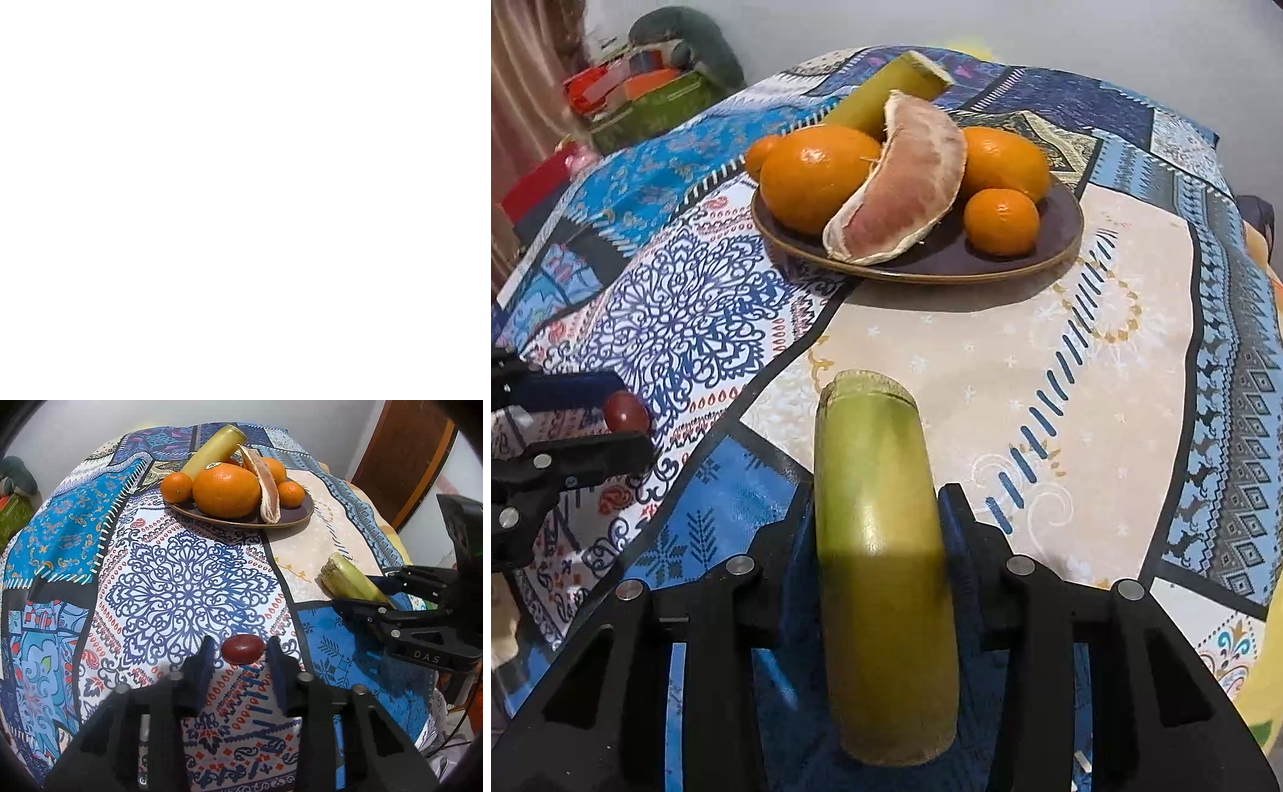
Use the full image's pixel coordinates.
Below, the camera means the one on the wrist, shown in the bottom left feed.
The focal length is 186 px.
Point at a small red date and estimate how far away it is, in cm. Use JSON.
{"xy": [242, 649], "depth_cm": 11.2}
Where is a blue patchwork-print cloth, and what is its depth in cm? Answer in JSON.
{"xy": [187, 593], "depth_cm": 14.1}
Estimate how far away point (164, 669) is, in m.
0.108
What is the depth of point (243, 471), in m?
0.149
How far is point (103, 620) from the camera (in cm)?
11.6
